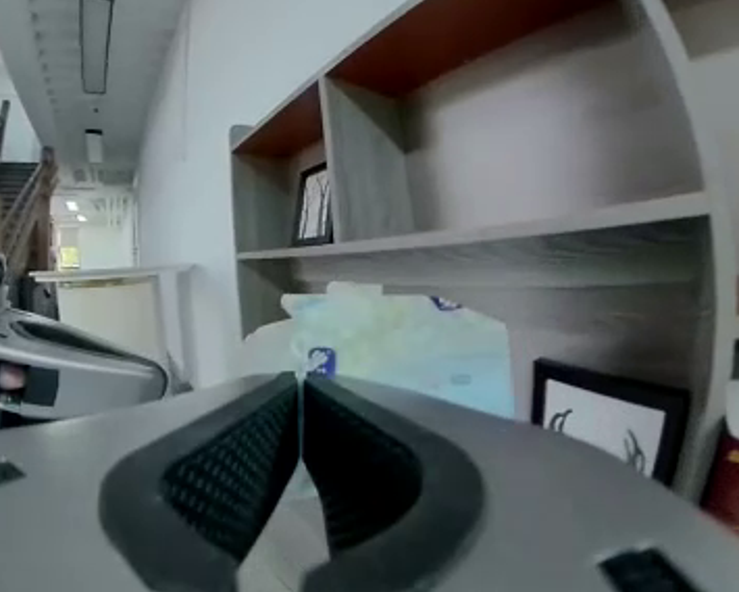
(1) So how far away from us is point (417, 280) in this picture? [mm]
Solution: It's about 417 millimetres away.
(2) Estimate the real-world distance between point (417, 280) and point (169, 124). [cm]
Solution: Estimated: 211.0 centimetres.
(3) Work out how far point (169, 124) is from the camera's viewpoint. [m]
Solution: 1.594 metres or so.
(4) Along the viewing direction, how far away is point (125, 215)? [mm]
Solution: That's 3614 millimetres.
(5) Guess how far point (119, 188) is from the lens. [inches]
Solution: The depth is 134.8 inches.
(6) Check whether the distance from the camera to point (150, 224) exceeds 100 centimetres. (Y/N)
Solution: Y.
